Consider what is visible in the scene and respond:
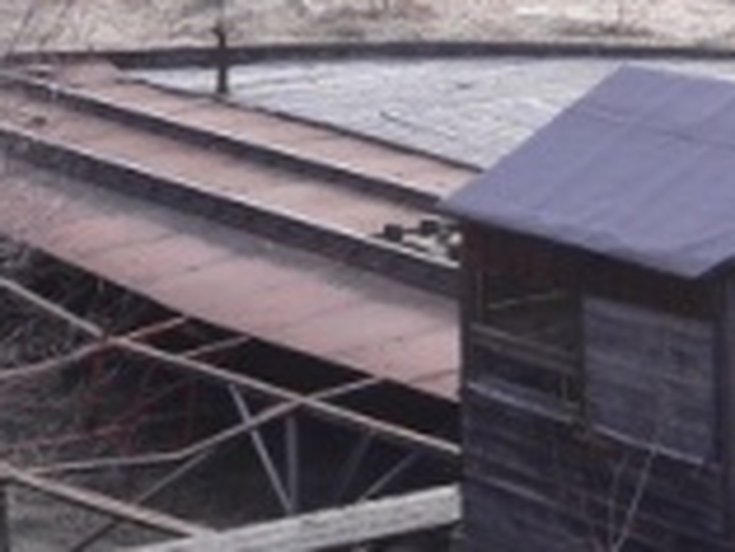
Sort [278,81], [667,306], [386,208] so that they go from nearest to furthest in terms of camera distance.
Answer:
[667,306] → [386,208] → [278,81]

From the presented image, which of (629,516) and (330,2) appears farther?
(330,2)

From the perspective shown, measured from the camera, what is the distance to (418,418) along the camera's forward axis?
17.3 metres

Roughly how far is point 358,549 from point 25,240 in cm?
522

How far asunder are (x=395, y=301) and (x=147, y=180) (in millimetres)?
3477

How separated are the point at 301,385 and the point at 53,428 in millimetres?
2086

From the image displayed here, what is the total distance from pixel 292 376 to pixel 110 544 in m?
1.42

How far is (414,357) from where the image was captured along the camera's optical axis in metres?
17.7

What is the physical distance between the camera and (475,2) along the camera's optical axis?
30.3 meters

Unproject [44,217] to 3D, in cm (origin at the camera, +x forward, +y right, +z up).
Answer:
(2108, -199, 36)

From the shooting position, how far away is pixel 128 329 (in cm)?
1997

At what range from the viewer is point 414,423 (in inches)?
683

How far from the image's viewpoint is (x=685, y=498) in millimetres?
13458

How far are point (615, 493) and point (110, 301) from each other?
7.13 meters

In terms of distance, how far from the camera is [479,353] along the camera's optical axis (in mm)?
14653

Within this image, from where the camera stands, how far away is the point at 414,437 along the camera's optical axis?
1655 cm

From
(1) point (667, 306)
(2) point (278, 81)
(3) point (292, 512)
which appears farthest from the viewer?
(2) point (278, 81)

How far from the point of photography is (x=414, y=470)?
1792cm

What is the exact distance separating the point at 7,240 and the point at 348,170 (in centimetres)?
286

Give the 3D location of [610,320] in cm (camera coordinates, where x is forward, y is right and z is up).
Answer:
(1378, 99, -18)

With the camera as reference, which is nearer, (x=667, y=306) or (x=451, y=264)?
(x=667, y=306)

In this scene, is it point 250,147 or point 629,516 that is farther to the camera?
point 250,147

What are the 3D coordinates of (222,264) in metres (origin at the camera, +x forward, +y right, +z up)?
(20.16, -0.86, 0.07)
